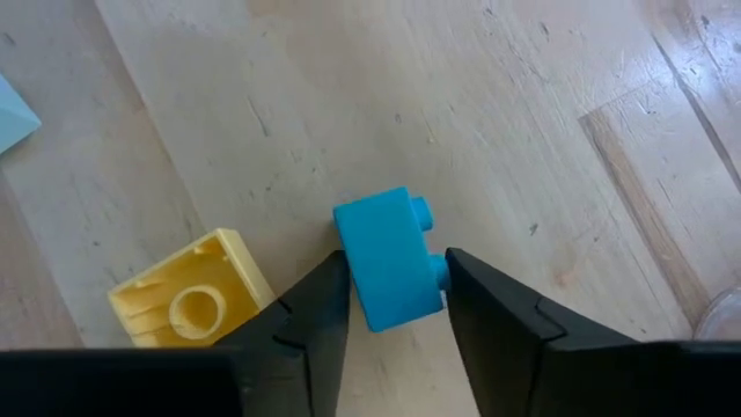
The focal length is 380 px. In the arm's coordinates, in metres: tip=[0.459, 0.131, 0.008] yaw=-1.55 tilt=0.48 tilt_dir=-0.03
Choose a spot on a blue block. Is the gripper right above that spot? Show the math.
Blue block: at (389, 260)
Going straight down, the gripper lands at: (404, 272)
Gap right in the image ≈ -0.006 m
Gap up in the image ≈ 0.004 m
Image right, in the arm's axes = (cos(yaw), sin(yaw)) = (cos(-1.55), sin(-1.55)) = (0.021, -1.000)
Image up, in the arm's axes = (-sin(yaw), cos(yaw)) = (1.000, 0.021)
Move = gap right × image right + gap up × image up = -0.006 × (0.021, -1.000) + 0.004 × (1.000, 0.021) = (0.004, 0.006) m
Goal = tip + move = (0.459, 0.131) + (0.004, 0.006) = (0.463, 0.137) m
Length of the move = √(0.004² + 0.006²) = 0.007 m
Lined up (within 0.02 m)? 0.007 < 0.02, so yes
